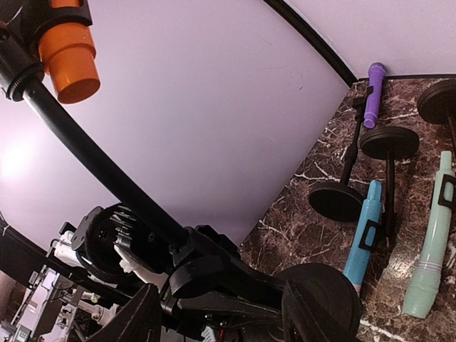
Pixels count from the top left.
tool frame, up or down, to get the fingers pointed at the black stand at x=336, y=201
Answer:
down
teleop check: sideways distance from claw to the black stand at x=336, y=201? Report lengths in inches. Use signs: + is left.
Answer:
-7.6
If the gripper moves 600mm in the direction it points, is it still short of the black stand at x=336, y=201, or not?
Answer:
no
